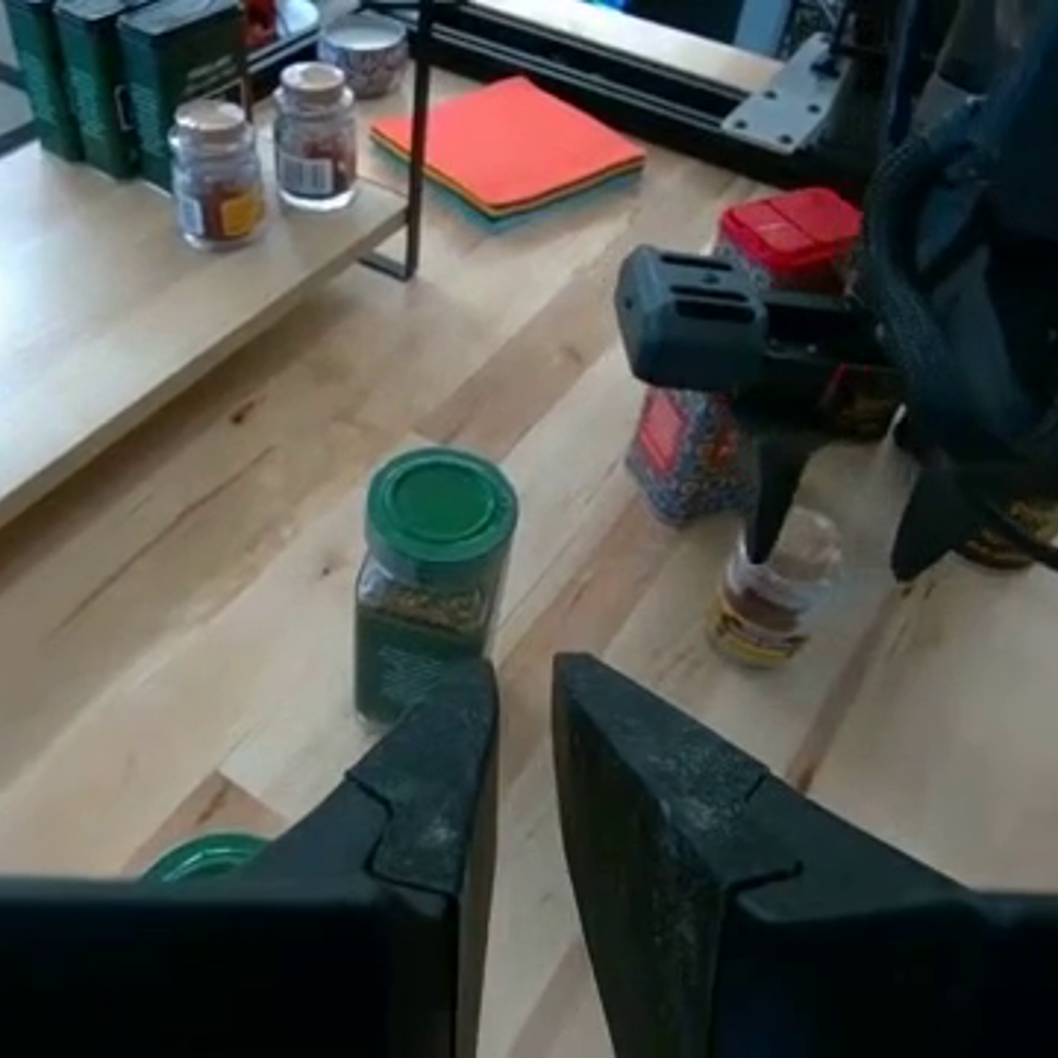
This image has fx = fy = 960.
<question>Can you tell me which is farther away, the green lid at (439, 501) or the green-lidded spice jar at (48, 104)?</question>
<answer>the green-lidded spice jar</answer>
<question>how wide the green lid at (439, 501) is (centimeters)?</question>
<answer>roughly 4.2 cm</answer>
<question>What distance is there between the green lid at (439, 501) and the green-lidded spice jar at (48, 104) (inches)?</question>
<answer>roughly 14.0 in</answer>
